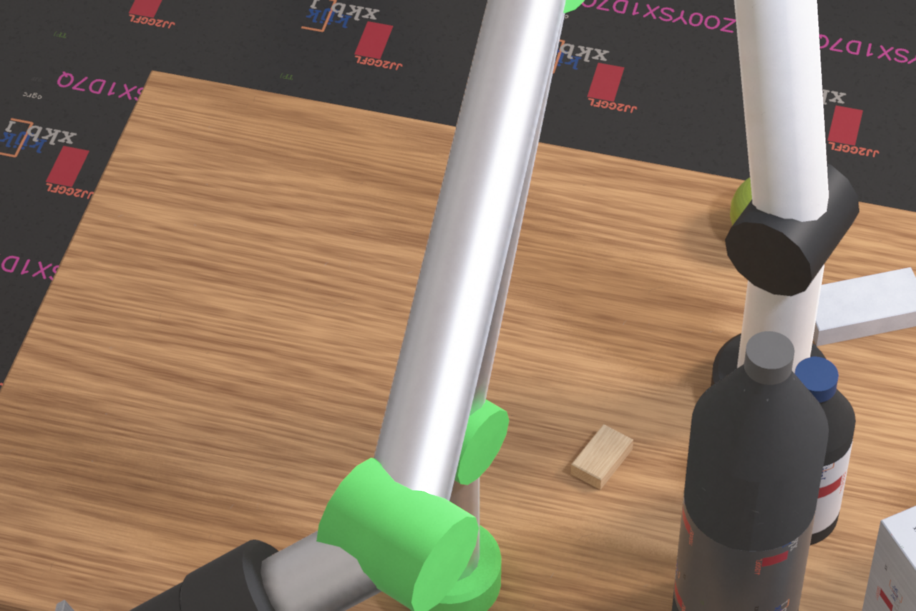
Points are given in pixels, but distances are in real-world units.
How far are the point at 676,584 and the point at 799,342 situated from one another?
0.694 feet

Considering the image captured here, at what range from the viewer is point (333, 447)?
1.94 metres

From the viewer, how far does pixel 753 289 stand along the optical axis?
1.84m

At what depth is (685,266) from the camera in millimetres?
2046

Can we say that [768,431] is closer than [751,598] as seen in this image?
Yes

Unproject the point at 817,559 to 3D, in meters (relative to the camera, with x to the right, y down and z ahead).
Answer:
(0.260, 0.184, 1.867)

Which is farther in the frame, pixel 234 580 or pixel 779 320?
pixel 779 320

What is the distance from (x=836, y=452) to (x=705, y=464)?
0.602 ft

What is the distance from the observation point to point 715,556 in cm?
170.4

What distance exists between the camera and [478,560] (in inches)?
71.85

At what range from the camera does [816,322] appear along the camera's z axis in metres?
1.98

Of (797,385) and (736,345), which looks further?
(736,345)

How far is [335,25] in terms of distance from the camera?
3369 millimetres

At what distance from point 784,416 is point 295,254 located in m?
0.57

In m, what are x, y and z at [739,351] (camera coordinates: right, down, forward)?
(0.209, 0.034, 1.919)

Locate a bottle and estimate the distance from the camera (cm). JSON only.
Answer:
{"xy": [751, 486], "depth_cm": 163.2}

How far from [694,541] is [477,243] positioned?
41.8cm

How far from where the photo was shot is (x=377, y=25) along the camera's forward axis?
336.9cm
